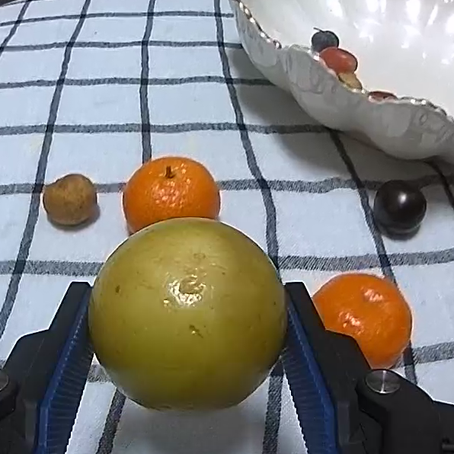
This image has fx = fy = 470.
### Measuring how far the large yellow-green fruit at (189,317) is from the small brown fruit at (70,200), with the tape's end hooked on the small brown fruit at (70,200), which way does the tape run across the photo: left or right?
right

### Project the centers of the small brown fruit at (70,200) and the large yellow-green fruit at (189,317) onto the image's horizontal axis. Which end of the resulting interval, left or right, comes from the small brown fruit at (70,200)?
left

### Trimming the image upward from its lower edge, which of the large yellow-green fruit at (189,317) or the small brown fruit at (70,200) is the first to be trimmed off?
the large yellow-green fruit

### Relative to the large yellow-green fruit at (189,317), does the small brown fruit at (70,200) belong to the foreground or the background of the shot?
the background

